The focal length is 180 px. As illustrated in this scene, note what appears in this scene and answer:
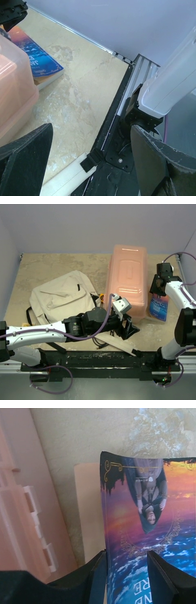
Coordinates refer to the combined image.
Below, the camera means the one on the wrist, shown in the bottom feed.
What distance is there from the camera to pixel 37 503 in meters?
0.148

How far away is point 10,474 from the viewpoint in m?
0.134

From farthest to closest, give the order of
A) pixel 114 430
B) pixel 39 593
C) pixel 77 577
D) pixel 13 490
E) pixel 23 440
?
pixel 114 430
pixel 23 440
pixel 13 490
pixel 77 577
pixel 39 593

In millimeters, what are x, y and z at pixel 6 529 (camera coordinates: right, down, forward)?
(-55, 14, 119)

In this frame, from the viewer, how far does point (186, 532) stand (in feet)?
0.682

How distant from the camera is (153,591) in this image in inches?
4.08

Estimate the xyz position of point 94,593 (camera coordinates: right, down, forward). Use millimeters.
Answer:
(-2, 40, 82)

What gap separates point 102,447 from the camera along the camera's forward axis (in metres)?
0.229

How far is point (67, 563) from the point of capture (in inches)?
8.05

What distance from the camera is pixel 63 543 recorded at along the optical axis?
20.9cm

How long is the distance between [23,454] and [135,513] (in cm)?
12.0

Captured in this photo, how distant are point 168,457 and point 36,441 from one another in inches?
6.30

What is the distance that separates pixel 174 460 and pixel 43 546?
0.178 meters

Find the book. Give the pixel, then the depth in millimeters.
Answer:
(154,506), 202 millimeters

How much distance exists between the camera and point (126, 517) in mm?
184

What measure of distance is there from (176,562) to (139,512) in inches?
3.17

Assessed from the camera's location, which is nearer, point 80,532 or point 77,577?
point 77,577

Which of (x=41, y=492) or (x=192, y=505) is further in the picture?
(x=192, y=505)
